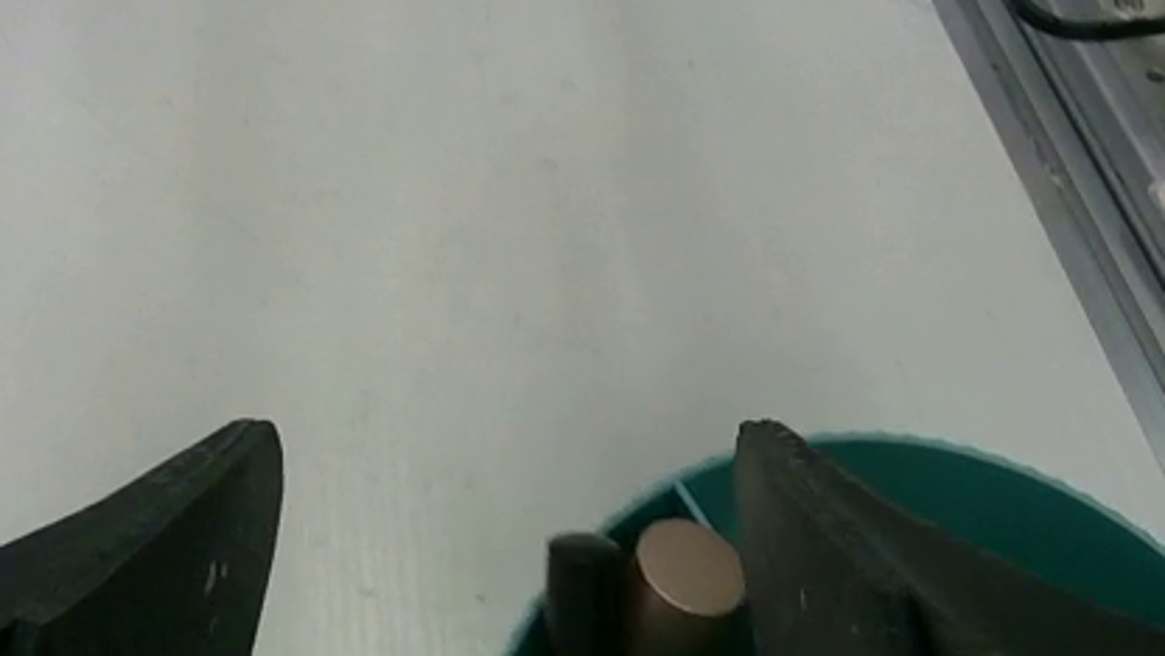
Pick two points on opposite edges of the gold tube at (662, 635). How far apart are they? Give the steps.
True size ≈ 1.6 cm
Edges: (629, 632), (718, 641)
Apparent size = √((718 - 629)² + (641 - 632)²) = 89 px
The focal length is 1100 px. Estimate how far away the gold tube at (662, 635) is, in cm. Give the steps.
Depth = focal length × true size / apparent size = 1100 × 1.6 / 89 = 19.8 cm
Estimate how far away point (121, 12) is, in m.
0.436
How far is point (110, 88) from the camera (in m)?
0.411
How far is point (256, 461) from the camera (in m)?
0.139
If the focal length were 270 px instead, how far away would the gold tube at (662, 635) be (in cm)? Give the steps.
Depth = focal length × true size / apparent size = 270 × 1.6 / 89 = 4.9 cm
